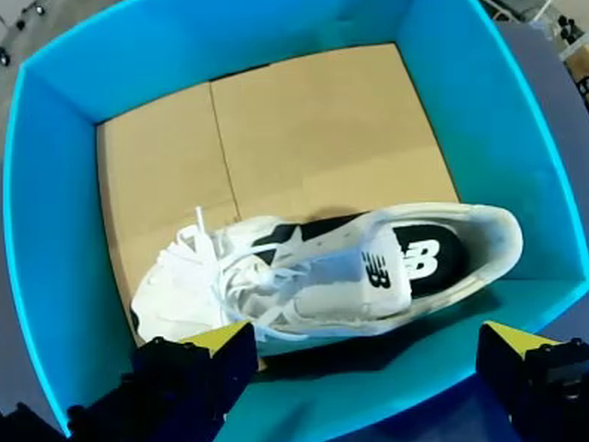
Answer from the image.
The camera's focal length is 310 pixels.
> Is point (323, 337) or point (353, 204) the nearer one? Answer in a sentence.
Between point (323, 337) and point (353, 204), the one more in the foreground is point (323, 337).
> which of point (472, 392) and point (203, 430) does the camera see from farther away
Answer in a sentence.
Of point (472, 392) and point (203, 430), the more remote from the camera is point (472, 392).
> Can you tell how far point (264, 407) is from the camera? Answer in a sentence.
Along the camera's viewing axis, point (264, 407) is 18.0 cm out.
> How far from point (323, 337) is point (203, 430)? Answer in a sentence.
distance from point (203, 430) to point (323, 337) is roughly 11.3 cm
